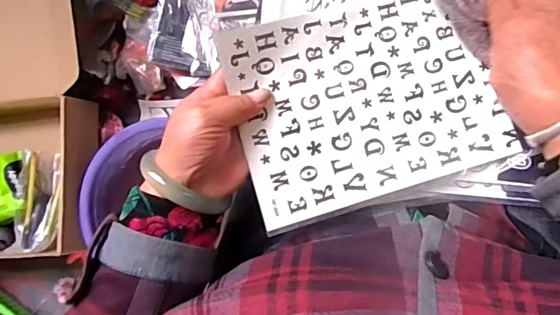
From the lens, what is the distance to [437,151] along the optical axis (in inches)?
14.41

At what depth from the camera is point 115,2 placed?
2.866ft

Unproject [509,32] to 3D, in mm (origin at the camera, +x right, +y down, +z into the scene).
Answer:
(160, -86, 299)

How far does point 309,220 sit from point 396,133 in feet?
0.334

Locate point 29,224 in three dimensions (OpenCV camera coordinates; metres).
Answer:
(-0.437, 0.116, 0.858)

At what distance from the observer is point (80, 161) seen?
83.0 cm

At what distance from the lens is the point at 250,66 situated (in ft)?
1.196

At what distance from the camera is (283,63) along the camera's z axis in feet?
1.212

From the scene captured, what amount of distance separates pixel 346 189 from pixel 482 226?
11.0 centimetres

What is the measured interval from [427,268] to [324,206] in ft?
0.414

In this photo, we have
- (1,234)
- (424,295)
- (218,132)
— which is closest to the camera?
(424,295)

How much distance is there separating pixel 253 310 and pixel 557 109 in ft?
0.731

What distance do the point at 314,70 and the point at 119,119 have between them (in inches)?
24.87

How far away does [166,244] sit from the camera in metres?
0.347

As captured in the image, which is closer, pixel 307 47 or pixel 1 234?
pixel 307 47

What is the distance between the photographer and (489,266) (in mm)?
264

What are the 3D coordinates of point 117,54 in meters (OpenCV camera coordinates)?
(-0.291, -0.189, 0.857)

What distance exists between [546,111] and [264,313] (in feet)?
0.707

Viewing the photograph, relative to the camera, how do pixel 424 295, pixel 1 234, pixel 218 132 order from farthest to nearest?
1. pixel 1 234
2. pixel 218 132
3. pixel 424 295

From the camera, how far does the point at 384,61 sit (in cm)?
37.4

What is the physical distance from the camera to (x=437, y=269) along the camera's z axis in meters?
0.253

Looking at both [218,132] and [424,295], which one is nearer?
[424,295]
